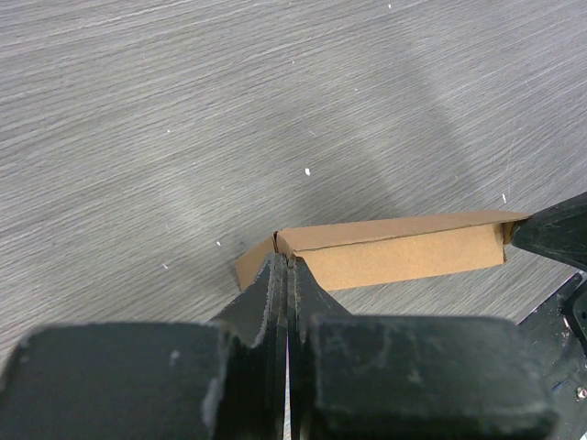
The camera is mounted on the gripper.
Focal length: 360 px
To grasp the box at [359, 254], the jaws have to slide right.
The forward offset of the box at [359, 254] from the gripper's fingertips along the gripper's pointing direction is 0.8 centimeters.
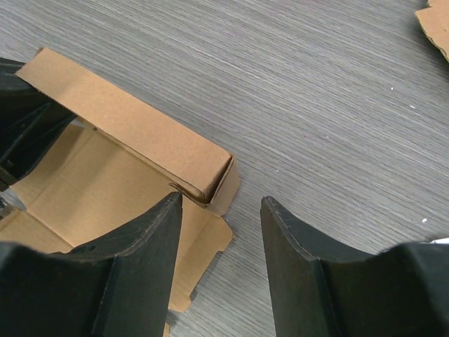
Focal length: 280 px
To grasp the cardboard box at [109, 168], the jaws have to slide left.
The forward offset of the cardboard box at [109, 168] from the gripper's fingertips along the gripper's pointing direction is 6.0 centimeters.
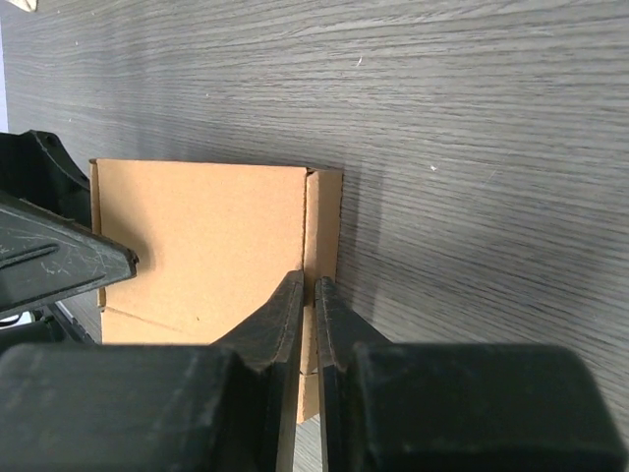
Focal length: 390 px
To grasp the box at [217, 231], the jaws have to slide left.
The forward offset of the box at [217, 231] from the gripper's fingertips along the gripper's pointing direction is 2.5 centimeters.
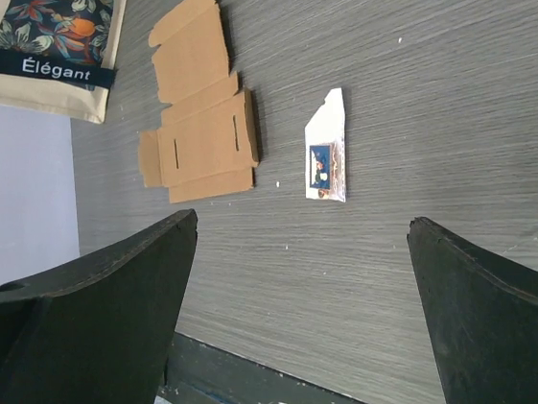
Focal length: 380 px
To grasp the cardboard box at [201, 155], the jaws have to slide left.
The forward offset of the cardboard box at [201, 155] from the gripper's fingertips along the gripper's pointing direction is 22.5 centimeters.
